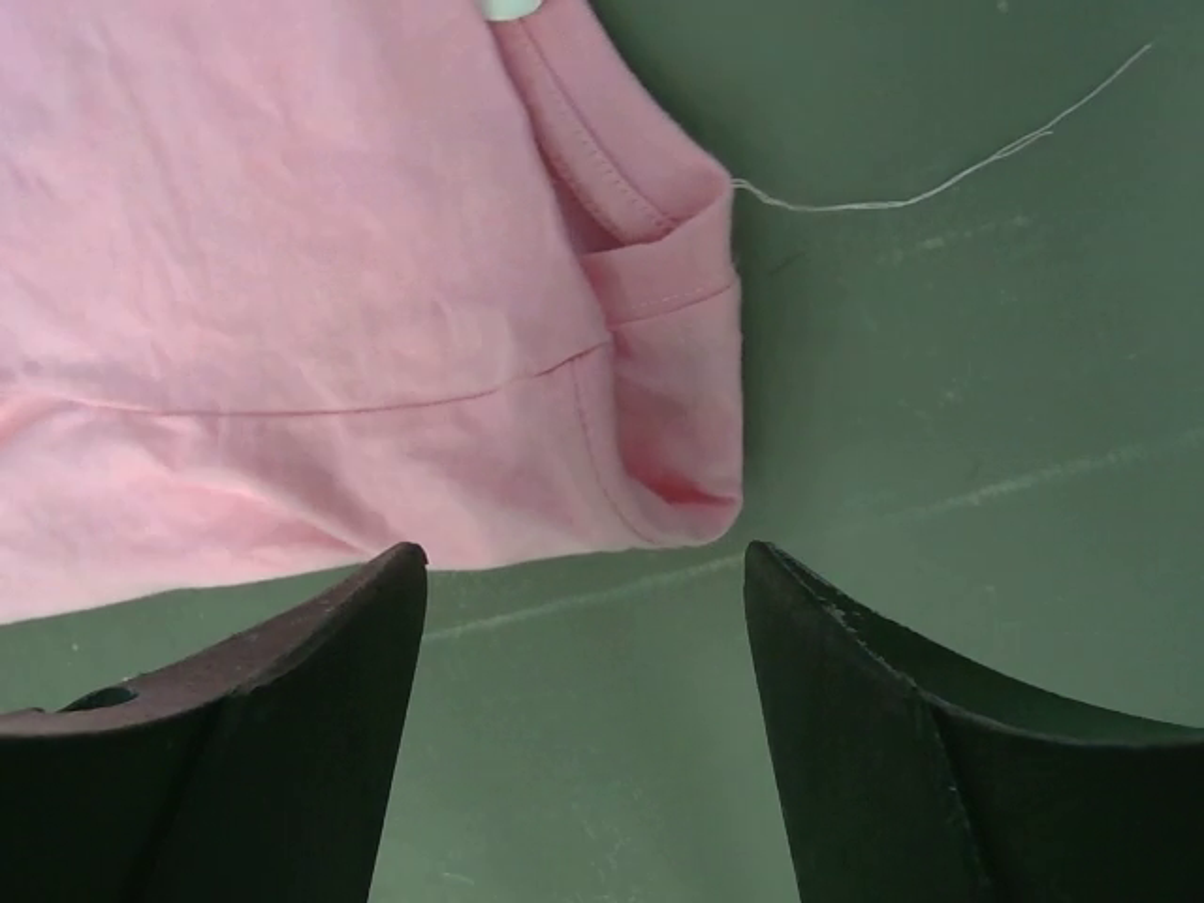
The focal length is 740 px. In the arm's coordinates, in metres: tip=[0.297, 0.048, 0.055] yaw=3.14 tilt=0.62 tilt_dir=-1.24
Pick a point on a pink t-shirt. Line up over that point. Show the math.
Pink t-shirt: at (365, 273)
Spot straight below the gripper: (595, 537)
Gap right in the image ≈ -0.062 m
Gap up in the image ≈ 0.053 m
Image right, in the arm's axes = (cos(yaw), sin(yaw)) = (cos(3.14), sin(3.14)) = (-1.000, 0.002)
Image up, in the arm's axes = (-sin(yaw), cos(yaw)) = (-0.002, -1.000)
Move = gap right × image right + gap up × image up = -0.062 × (-1.000, 0.002) + 0.053 × (-0.002, -1.000) = (0.062, -0.053) m
Target = tip + move = (0.297, 0.048) + (0.062, -0.053) = (0.359, -0.005) m
Distance to move = √(0.062² + (-0.053)²) = 0.082 m
Already lined up (within 0.02 m)? 0.082 ≥ 0.02, so no
